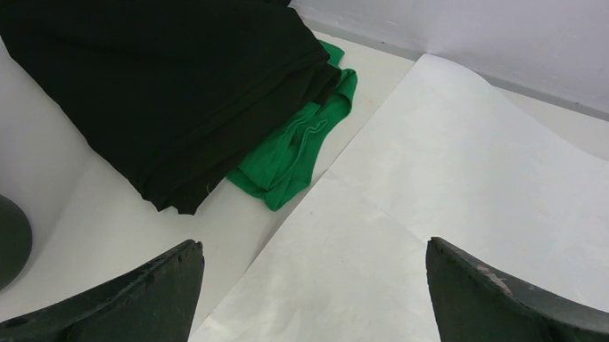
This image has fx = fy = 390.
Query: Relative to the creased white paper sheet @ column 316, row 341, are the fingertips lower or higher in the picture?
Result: Higher.
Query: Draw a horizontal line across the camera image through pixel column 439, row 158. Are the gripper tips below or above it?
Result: Below.
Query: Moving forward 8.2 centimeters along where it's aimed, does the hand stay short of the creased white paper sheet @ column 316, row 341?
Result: No.
